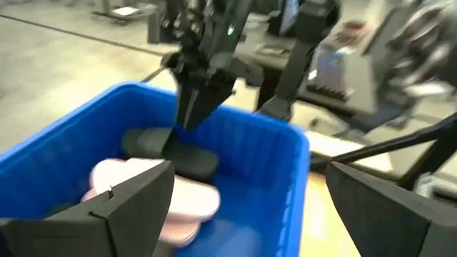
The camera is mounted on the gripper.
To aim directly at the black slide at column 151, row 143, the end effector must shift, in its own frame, down.
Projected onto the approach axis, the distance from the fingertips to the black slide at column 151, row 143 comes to 0.359 m.
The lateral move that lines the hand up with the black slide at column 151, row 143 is 0.181 m to the left.
